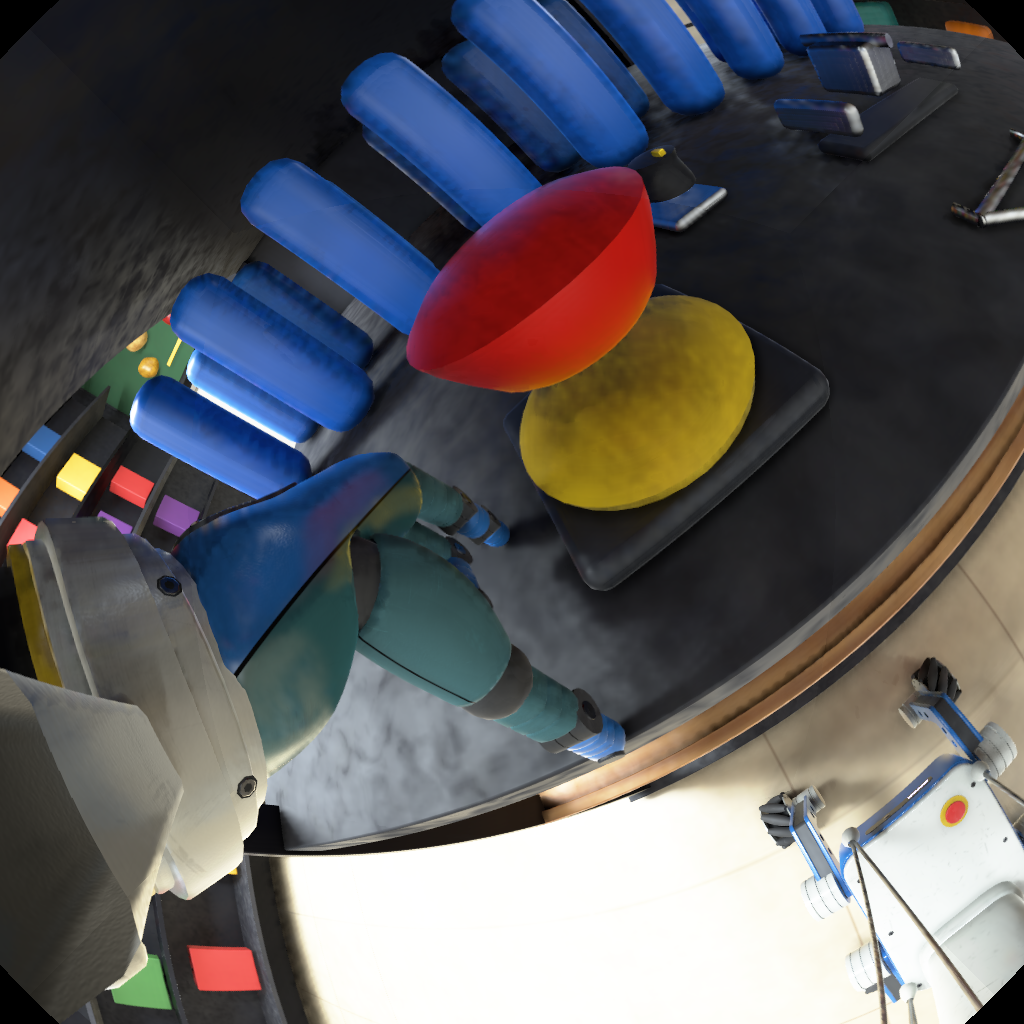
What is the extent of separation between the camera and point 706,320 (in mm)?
147

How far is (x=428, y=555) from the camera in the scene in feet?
0.298

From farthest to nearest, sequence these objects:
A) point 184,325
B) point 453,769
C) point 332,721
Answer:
point 184,325 > point 332,721 > point 453,769

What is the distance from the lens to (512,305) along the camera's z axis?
94mm

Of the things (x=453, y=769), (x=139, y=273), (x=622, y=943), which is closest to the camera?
(x=453, y=769)

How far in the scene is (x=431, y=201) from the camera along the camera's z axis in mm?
1073

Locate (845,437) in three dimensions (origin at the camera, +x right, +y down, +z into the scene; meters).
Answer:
(0.126, -0.028, 0.119)

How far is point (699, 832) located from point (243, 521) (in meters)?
1.073

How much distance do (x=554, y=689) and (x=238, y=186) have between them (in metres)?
0.909

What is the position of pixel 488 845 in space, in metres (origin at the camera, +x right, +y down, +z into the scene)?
(-0.073, 1.040, 0.989)

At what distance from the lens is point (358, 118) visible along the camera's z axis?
24.8 cm

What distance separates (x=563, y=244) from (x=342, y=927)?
2.453 m

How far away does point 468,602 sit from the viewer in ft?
0.298

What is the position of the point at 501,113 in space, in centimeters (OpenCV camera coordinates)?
(-1.4, -54.0, 37.2)

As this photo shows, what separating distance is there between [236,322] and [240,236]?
0.779 m

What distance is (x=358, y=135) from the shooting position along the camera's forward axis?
2.755ft

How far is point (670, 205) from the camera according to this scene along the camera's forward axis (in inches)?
9.30

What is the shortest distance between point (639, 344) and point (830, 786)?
970mm

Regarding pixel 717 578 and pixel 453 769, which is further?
pixel 453 769

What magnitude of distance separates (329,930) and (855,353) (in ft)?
8.703

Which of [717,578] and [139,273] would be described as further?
[139,273]

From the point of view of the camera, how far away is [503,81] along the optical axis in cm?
32.8

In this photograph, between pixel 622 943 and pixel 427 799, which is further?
pixel 622 943
